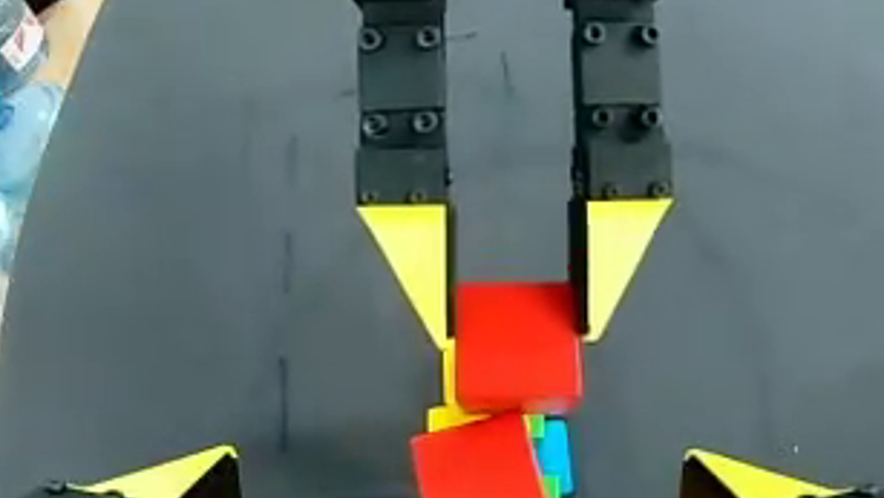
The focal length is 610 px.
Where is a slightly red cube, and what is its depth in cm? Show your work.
Pixel: (516, 326)
Edges: (518, 283), (518, 410)
Size in the image = 410 - 283 = 127 px
Real size ≈ 3.3 cm
Distance = focal length · real size / size in the image = 610 · 3.3 / 127 = 15.9 cm
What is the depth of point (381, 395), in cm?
27.9
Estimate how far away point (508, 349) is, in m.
0.151
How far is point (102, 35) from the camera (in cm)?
43.6
